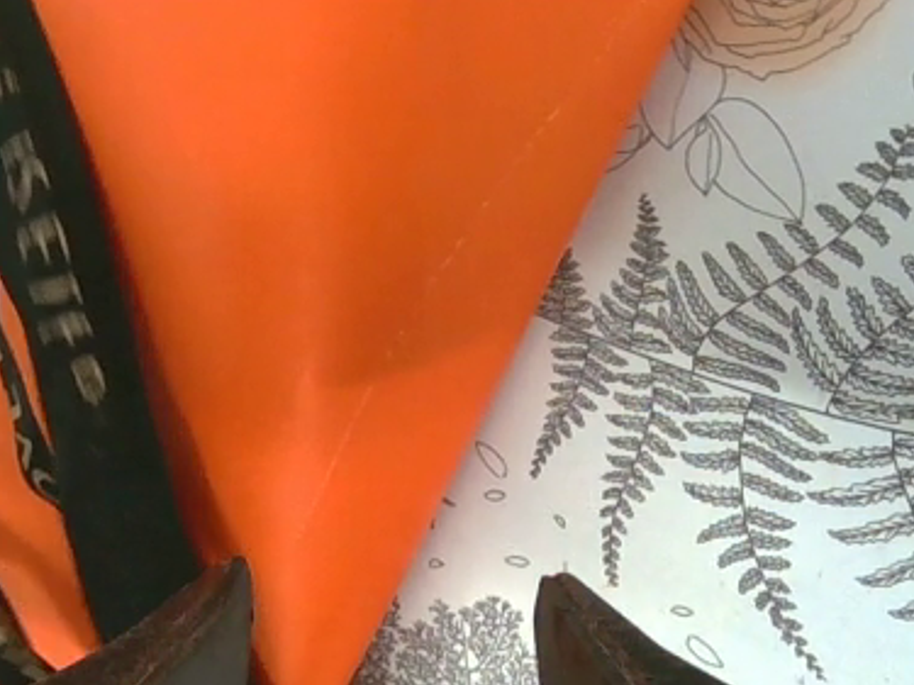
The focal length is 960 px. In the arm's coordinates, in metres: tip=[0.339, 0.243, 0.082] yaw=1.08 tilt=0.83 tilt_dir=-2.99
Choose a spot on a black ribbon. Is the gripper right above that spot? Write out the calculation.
Black ribbon: at (10, 152)
Spot straight below the gripper: (568, 497)
Offset right in the picture: about -0.094 m
Offset up in the picture: about 0.069 m
Picture right, in the arm's axes = (cos(yaw), sin(yaw)) = (cos(1.08), sin(1.08)) = (0.471, 0.882)
Picture up, in the arm's axes = (-sin(yaw), cos(yaw)) = (-0.882, 0.471)
Move = offset right * picture right + offset up * picture up = -0.094 * (0.471, 0.882) + 0.069 * (-0.882, 0.471) = (-0.105, -0.050) m
Target = tip + move = (0.339, 0.243) + (-0.105, -0.050) = (0.234, 0.193) m
Length of the move = sqrt((-0.105)^2 + (-0.050)^2) = 0.116 m
Lined up (within 0.02 m)? 0.116 >= 0.02, so no
